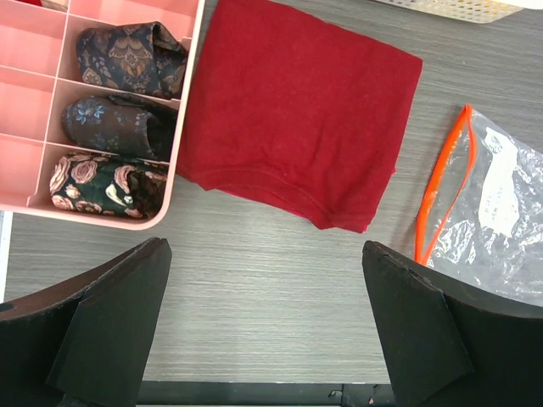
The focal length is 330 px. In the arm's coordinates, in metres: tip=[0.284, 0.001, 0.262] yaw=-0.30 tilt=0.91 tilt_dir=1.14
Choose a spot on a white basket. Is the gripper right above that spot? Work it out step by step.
White basket: at (479, 12)
Going straight down, the gripper lands at: (232, 225)
Gap right in the image ≈ 0.295 m
Gap up in the image ≈ 0.260 m
Image right, in the arm's axes = (cos(yaw), sin(yaw)) = (cos(-0.30), sin(-0.30)) = (0.955, -0.296)
Image up, in the arm's axes = (-sin(yaw), cos(yaw)) = (0.296, 0.955)
Move = gap right · image right + gap up · image up = 0.295 · (0.955, -0.296) + 0.260 · (0.296, 0.955) = (0.359, 0.161) m
New position = tip + move = (0.284, 0.001) + (0.359, 0.161) = (0.643, 0.162) m
Distance to move = √(0.359² + 0.161²) = 0.393 m
Lined up (within 0.02 m)? 0.393 ≥ 0.02, so no
